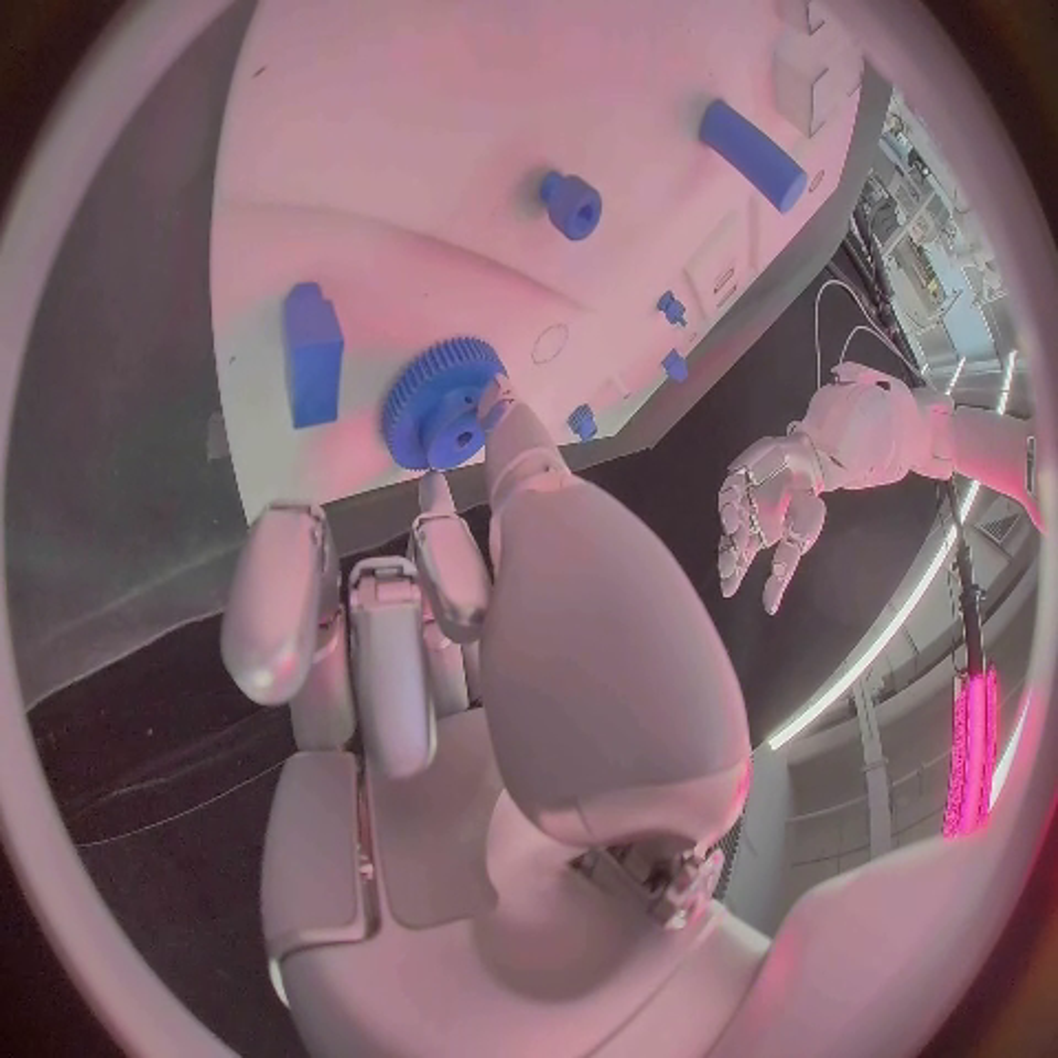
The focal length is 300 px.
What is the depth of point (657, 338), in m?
0.227
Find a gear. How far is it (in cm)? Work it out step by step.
Location: (446, 402)
Opposite edges: (418, 469), (458, 338)
Size in pixels = sqrt((458 - 418)^2 + (469 - 338)^2) = 137 px
Actual size: about 5.6 cm
Depth = focal length * actual size / size in pixels = 300 * 5.6 / 137 = 12.3 cm
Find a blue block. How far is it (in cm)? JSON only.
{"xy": [311, 355], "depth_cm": 5.5}
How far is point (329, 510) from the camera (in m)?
0.152
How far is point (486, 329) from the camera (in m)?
0.120
